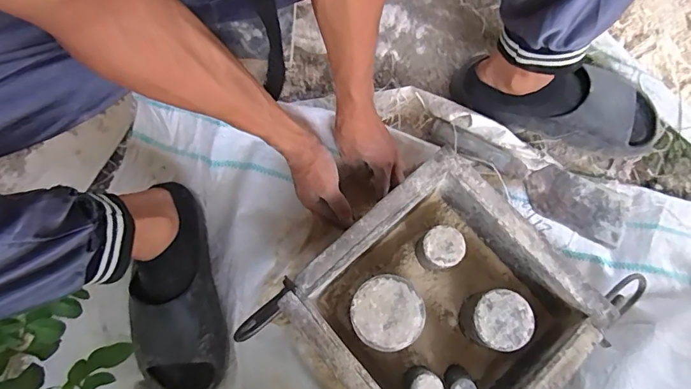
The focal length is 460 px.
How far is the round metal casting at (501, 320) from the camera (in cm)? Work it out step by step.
Opposite edges: (459, 320), (535, 320)
Real size ≈ 8.0 cm
Apparent size = 535 − 459 = 76 px
Distance = focal length × real size / apparent size = 460 × 8.0 / 76 = 48.4 cm
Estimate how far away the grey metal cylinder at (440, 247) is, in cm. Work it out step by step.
Opposite edges: (415, 248), (466, 248)
Real size ≈ 5.6 cm
Apparent size = 466 − 415 = 51 px
Distance = focal length × real size / apparent size = 460 × 5.6 / 51 = 50.5 cm
